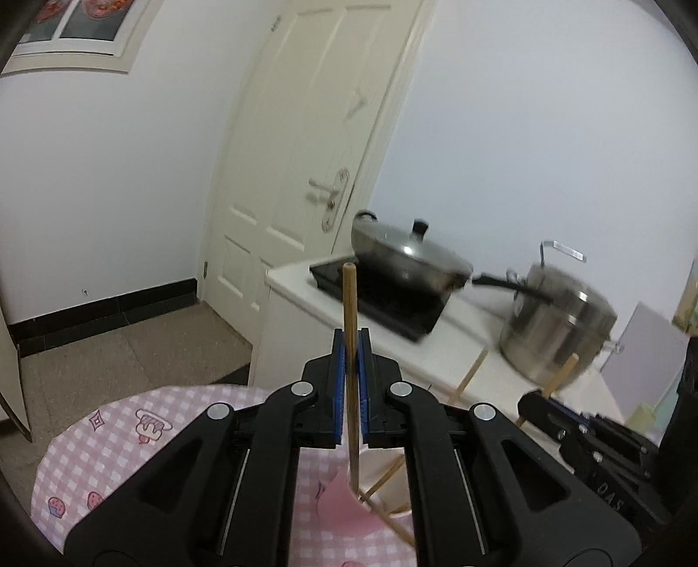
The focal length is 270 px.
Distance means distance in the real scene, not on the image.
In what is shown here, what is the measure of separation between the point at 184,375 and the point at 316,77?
1461 millimetres

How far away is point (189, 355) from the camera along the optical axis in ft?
3.69

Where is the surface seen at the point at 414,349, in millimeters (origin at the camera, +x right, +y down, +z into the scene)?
(116, 148, 475)

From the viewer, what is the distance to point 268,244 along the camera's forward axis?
1214mm

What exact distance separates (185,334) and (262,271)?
0.59m

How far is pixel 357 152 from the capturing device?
36.58 inches

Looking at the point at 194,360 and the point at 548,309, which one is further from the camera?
the point at 194,360

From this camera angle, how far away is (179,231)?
1.33 m

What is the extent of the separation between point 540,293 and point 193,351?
4.659 feet

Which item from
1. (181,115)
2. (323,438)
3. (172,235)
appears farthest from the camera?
(172,235)

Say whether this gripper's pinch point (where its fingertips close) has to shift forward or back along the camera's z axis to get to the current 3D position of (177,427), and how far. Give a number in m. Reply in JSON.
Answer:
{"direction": "forward", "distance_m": 0.107}

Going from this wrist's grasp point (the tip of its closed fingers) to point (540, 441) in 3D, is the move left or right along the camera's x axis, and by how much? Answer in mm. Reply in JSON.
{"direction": "right", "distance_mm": 345}

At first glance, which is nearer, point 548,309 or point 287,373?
point 548,309

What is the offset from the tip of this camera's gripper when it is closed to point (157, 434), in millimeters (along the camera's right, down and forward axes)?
(-231, 163, 83)

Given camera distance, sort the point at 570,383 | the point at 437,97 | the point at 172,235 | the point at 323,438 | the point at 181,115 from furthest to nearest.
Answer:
the point at 172,235 > the point at 181,115 > the point at 437,97 > the point at 570,383 > the point at 323,438

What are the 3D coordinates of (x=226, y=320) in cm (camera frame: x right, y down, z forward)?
(-75.4, 31.2, 148.9)

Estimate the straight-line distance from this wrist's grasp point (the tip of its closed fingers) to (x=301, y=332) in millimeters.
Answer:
423

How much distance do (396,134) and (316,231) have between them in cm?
49.2

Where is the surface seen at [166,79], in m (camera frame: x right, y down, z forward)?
(-0.889, -0.914, 0.818)

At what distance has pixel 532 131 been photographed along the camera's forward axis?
63.4cm

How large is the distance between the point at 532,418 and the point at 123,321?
5.535ft

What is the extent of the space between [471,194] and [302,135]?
72.5cm

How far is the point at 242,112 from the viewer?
1.19 meters

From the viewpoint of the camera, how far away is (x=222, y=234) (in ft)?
4.52

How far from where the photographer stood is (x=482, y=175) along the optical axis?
0.75m

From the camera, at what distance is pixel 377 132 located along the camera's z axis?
0.88 meters

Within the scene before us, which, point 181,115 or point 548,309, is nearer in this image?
point 548,309
